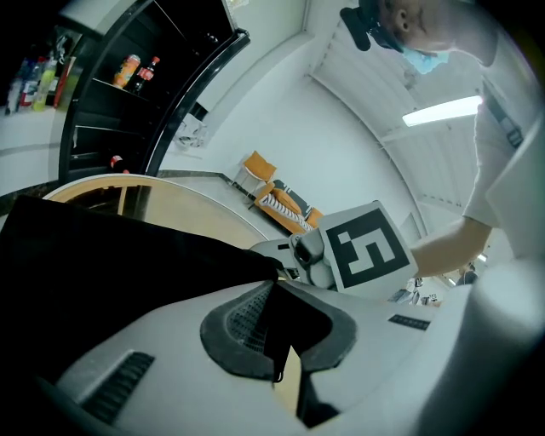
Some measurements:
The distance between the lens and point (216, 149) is 4.9 ft.
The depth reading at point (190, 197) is 1.2 ft.
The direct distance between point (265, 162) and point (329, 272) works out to 7.5 ft.
